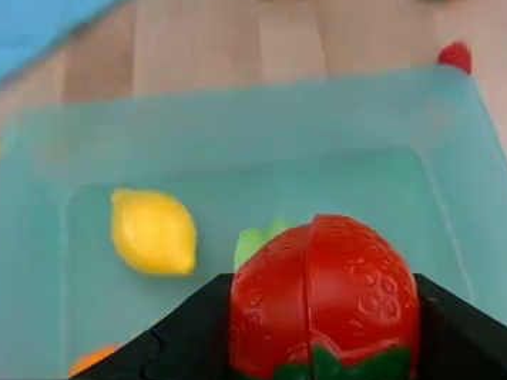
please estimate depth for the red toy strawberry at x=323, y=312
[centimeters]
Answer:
8.3 cm
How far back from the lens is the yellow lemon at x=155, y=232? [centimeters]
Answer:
24.0 cm
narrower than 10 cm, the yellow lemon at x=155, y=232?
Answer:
Yes
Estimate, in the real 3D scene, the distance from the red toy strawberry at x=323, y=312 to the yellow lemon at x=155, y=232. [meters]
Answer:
0.173 m
